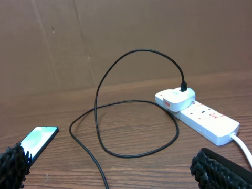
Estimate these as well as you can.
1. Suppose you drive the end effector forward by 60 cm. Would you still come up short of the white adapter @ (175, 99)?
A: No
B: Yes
A
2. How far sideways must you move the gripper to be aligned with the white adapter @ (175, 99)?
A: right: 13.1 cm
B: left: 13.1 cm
A
